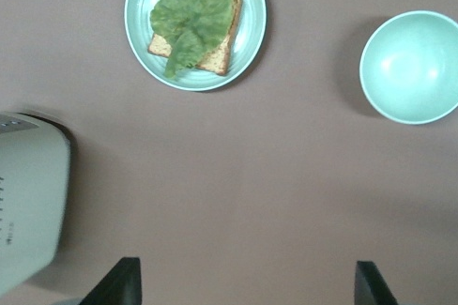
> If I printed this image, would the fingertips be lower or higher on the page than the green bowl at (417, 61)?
In the image, the fingertips appear lower than the green bowl at (417, 61).
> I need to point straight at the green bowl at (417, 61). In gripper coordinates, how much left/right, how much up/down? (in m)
Move 0.201 m right and 0.141 m up.
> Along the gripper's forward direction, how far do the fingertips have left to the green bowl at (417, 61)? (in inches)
The green bowl at (417, 61): 12.9 in.
